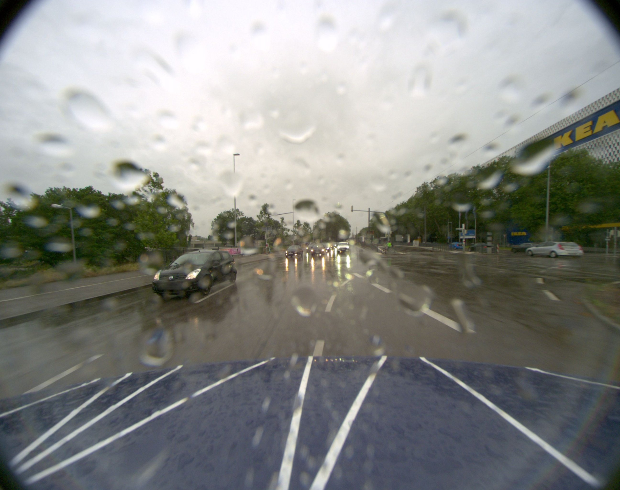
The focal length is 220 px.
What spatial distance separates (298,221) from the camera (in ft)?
208

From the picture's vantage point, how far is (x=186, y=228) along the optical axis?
4899cm

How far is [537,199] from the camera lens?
37.4 meters

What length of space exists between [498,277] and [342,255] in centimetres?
2536

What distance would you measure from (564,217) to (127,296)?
53.7 meters

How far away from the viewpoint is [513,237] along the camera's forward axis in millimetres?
71295

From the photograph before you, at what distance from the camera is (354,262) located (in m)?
17.7

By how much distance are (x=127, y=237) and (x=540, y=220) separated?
69467mm

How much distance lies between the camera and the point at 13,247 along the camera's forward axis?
26.7 meters

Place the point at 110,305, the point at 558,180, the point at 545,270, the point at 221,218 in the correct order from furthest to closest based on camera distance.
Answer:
the point at 221,218 → the point at 558,180 → the point at 545,270 → the point at 110,305

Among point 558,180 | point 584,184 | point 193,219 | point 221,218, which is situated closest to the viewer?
point 584,184

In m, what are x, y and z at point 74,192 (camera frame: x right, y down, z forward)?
(-53.26, -12.47, 49.05)

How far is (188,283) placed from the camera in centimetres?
705

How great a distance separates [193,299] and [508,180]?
62684 millimetres

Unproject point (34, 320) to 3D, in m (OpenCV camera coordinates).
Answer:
(-6.74, 1.79, 5.30)

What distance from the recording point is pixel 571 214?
33604mm

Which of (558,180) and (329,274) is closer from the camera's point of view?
(329,274)

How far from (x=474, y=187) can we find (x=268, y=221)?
170 feet

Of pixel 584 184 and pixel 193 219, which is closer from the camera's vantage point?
pixel 584 184

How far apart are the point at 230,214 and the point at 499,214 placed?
70.0m

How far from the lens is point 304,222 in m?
75.5

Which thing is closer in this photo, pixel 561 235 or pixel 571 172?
pixel 571 172

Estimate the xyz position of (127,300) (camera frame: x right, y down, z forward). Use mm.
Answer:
(-6141, 1762, 7271)
